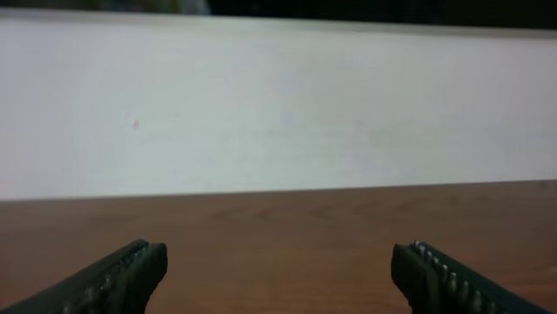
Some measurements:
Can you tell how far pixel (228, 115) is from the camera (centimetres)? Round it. Around 60 cm.
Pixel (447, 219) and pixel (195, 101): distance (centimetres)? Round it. That's roughly 58 cm.
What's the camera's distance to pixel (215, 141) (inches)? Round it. Roughly 24 in.
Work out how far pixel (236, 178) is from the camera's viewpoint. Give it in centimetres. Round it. Maybe 65 cm.
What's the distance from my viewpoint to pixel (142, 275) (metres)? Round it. It's roughly 0.09 m from the lens.
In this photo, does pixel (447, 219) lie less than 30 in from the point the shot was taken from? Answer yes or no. yes
